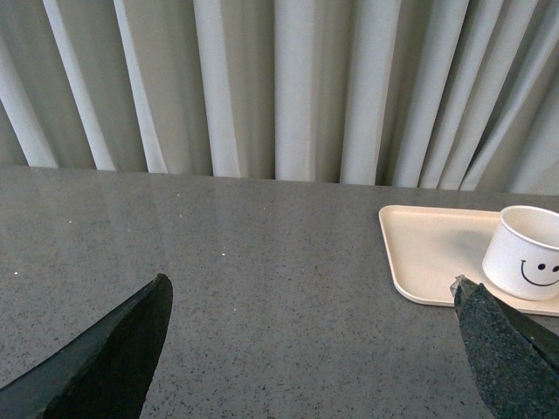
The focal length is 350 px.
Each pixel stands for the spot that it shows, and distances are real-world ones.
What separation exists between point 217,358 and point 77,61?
552 millimetres

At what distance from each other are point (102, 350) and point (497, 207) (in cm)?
70.0

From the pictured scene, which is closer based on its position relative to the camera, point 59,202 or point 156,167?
point 59,202

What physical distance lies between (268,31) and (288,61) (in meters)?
0.06

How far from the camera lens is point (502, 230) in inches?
16.05

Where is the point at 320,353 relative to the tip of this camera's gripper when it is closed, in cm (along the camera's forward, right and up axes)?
(25.6, 3.4, -12.1)

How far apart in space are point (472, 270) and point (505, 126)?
29.4 cm

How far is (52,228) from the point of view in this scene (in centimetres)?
55.6

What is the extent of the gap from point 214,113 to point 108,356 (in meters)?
0.61

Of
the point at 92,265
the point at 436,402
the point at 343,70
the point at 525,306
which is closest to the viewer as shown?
the point at 436,402

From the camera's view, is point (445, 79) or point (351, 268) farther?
point (445, 79)

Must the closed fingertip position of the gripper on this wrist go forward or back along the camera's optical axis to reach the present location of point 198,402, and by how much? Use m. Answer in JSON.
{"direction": "forward", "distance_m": 0.208}

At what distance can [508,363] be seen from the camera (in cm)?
7.8

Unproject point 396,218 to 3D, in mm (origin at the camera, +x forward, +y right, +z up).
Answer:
(586, 197, -7)

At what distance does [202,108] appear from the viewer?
0.67m

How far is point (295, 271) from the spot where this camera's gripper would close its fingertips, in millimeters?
369

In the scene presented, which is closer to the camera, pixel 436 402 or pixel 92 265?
pixel 436 402

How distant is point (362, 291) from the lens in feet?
1.42

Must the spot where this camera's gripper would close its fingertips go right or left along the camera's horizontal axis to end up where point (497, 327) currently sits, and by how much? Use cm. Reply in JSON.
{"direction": "right", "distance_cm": 4.2}

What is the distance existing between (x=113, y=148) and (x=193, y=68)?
242mm

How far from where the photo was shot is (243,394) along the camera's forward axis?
31.7 cm

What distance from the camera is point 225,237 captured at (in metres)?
0.54

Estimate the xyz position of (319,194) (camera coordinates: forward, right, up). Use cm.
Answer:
(66.4, 7.6, 3.9)

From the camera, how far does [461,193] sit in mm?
670

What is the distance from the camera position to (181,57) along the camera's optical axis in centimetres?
61.5

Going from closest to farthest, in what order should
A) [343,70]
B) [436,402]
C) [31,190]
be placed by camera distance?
1. [436,402]
2. [343,70]
3. [31,190]

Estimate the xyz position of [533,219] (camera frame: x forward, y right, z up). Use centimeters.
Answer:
(44.4, 32.7, -0.6)
